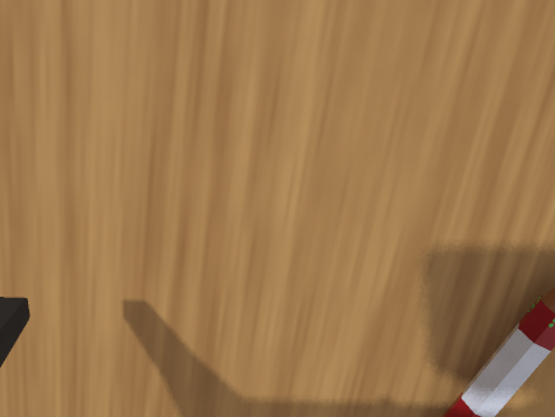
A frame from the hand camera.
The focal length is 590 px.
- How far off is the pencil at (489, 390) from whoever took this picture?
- about 13.3 cm
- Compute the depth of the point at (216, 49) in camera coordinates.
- about 11.0 cm
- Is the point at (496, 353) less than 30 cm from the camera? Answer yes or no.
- yes
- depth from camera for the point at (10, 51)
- about 10.9 cm
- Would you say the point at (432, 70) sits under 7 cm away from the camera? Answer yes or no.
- no
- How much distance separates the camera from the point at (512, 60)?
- about 11.2 cm
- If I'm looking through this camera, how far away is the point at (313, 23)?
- about 10.8 cm
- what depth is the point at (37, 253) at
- about 12.6 cm
